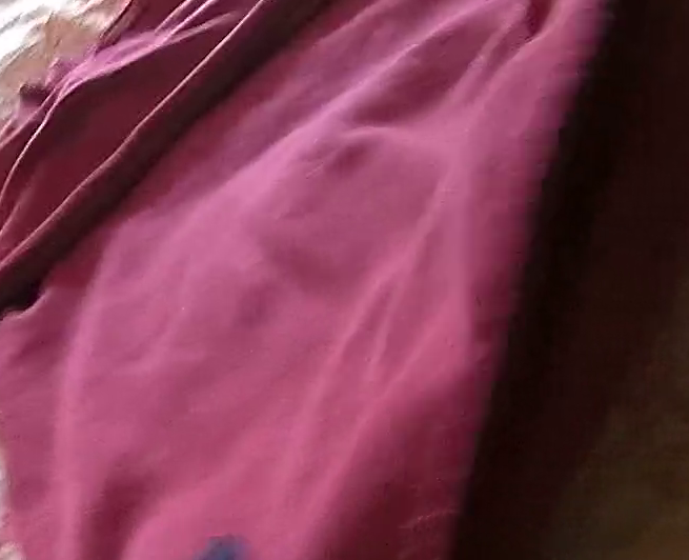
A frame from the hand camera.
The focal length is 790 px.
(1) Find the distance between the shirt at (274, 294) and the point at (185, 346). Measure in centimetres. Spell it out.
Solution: four centimetres
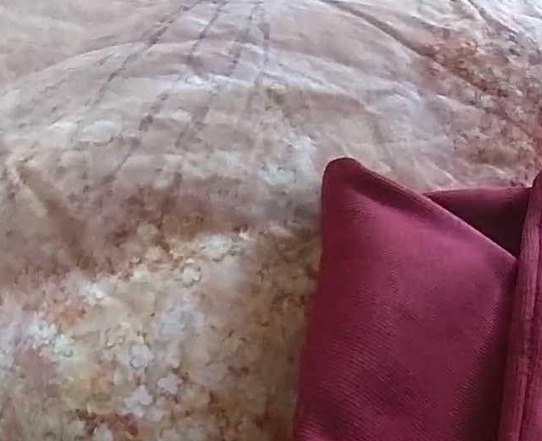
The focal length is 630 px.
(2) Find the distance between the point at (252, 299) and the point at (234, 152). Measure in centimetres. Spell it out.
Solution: five centimetres
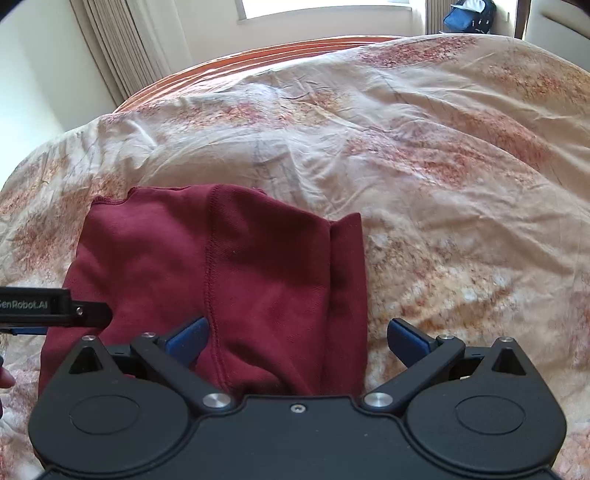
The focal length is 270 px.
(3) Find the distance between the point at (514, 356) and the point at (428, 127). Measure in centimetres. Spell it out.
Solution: twenty-eight centimetres
